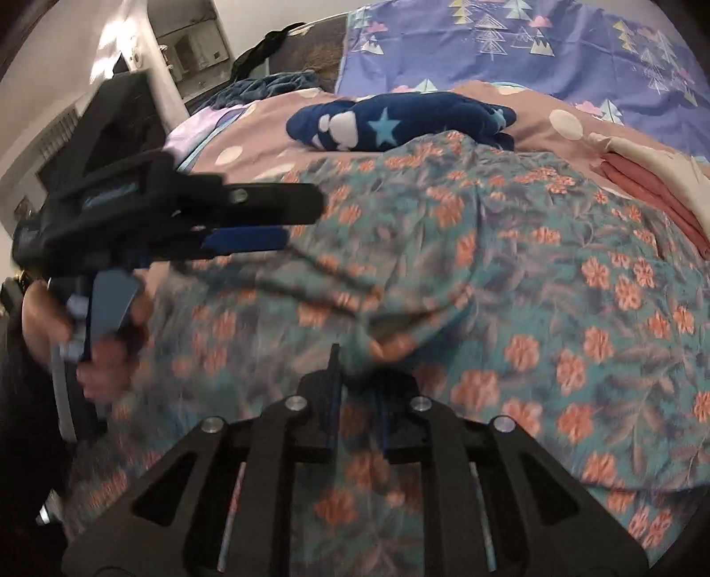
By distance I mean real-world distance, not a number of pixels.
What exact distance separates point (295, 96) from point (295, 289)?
711mm

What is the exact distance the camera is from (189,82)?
2374mm

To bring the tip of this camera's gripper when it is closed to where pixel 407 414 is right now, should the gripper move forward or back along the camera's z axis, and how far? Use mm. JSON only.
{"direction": "back", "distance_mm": 52}

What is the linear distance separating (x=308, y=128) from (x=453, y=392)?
47.0 cm

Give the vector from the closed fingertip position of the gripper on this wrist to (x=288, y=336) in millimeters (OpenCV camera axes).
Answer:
(-38, -6, 17)

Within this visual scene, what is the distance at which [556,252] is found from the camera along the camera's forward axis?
0.131 metres

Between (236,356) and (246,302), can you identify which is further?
(246,302)

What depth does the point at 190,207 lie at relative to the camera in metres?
0.083

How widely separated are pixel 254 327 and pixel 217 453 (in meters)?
0.104

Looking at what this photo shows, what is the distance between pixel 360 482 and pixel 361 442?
18mm

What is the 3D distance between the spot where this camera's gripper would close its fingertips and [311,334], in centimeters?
3.1

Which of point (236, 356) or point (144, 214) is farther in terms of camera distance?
point (236, 356)

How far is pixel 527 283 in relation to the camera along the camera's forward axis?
12.6 centimetres

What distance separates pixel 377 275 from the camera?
155 millimetres

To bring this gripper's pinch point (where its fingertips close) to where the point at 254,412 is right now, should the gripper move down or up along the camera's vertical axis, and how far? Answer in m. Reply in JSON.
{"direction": "down", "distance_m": 0.027}

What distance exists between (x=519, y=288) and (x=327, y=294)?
0.109m

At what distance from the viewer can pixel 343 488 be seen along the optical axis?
3.38 inches

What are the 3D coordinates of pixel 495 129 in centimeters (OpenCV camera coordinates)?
(19.3, -21.0, 29.6)

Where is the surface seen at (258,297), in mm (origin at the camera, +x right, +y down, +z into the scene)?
(-65, 10, 174)

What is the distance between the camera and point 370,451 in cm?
9.6

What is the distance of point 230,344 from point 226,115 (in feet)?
2.612

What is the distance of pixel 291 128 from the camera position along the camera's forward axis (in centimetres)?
45.1

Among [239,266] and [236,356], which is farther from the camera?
[239,266]

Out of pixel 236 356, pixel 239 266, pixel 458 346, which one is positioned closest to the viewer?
pixel 458 346

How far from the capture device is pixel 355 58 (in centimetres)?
75.2

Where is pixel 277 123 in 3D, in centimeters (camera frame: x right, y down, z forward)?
(-19.5, -39.6, 57.9)

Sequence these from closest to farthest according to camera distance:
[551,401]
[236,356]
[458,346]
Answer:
[551,401], [458,346], [236,356]
